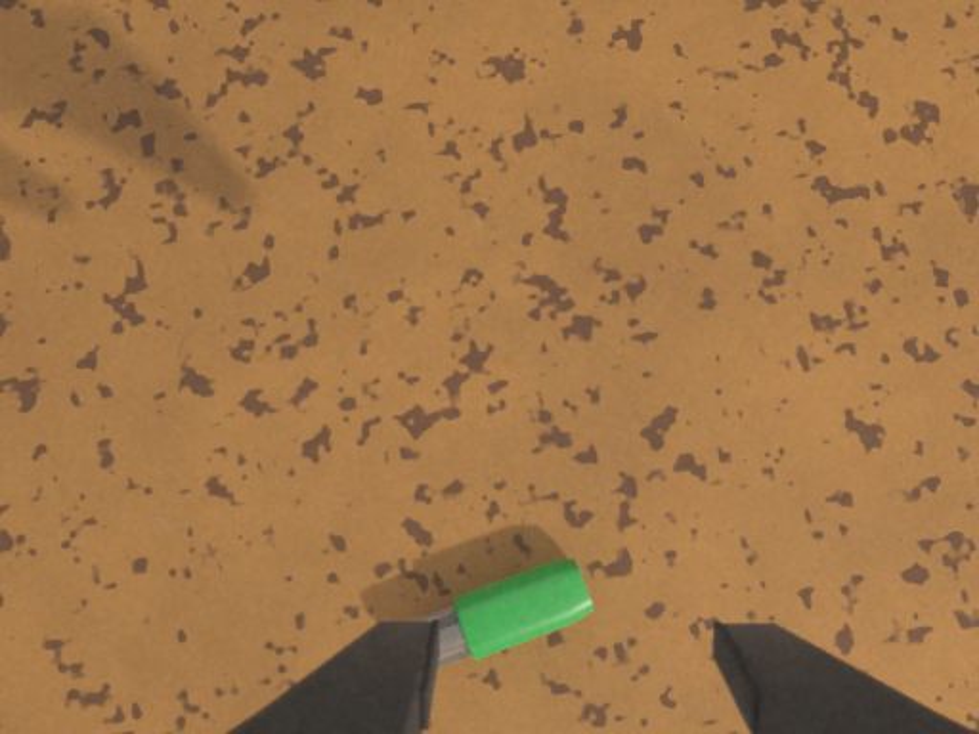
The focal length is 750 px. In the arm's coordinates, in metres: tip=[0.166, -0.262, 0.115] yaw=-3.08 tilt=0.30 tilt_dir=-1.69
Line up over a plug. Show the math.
Plug: at (511, 610)
Where the gripper would land: (523, 555)
Error right in the picture ~ -0.004 m
Error up in the picture ~ -0.012 m
Picture right, in the arm's axes = (cos(yaw), sin(yaw)) = (cos(-3.08), sin(-3.08)) = (-0.998, -0.062)
Picture up, in the arm's axes = (-sin(yaw), cos(yaw)) = (0.062, -0.998)
Move = error right * picture right + error up * picture up = -0.004 * (-0.998, -0.062) + (-0.012) * (0.062, -0.998) = (0.003, 0.012) m
New position = tip + move = (0.166, -0.262) + (0.003, 0.012) = (0.169, -0.250) m
Length of the move = sqrt(0.003**2 + 0.012**2) = 0.012 m
Lined up before the move (within 0.02 m)? 0.012 < 0.02, so yes
